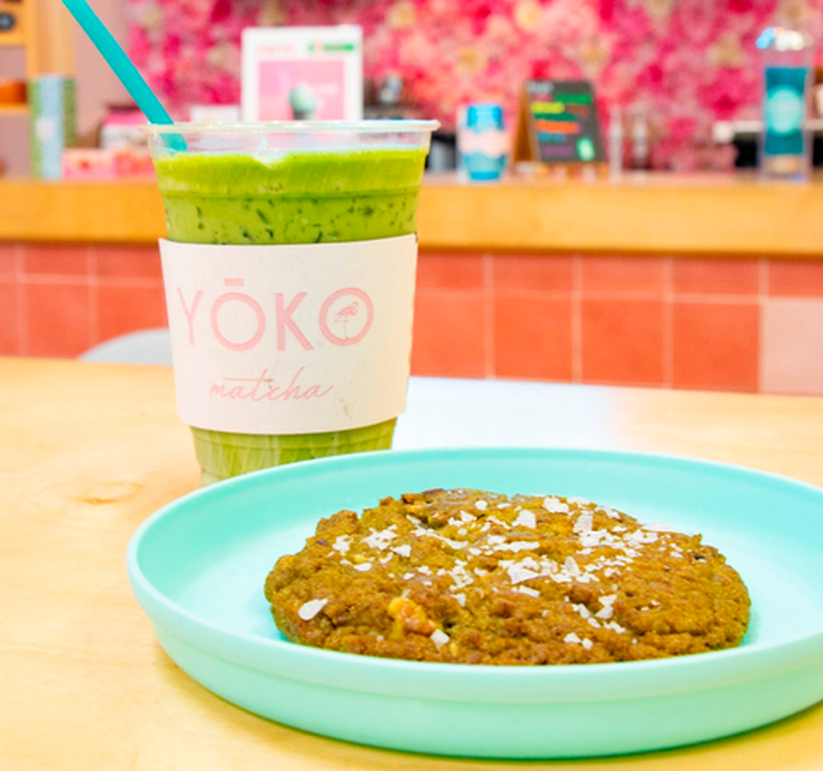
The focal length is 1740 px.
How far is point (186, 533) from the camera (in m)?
0.52
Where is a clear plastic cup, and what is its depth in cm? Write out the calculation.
Pixel: (288, 213)
Edges: (264, 466), (299, 124)
Size in pixels = √((299 − 264)² + (466 − 124)²) = 344 px
Physical size ≈ 11.8 cm
Distance = focal length × physical size / size in pixels = 1740 × 11.8 / 344 = 59.7 cm
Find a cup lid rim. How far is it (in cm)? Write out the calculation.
Pixel: (299, 127)
Edges: (141, 127), (439, 124)
Size in pixels = √((439 − 141)² + (127 − 124)²) = 298 px
Physical size ≈ 10.2 cm
Distance = focal length × physical size / size in pixels = 1740 × 10.2 / 298 = 59.6 cm
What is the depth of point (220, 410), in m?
0.60
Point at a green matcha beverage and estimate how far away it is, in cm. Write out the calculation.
Pixel: (276, 300)
Edges: (273, 465), (300, 125)
Size in pixels = √((300 − 273)² + (465 − 125)²) = 341 px
Physical size ≈ 11.6 cm
Distance = focal length × physical size / size in pixels = 1740 × 11.6 / 341 = 59.2 cm
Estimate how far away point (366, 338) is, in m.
0.60
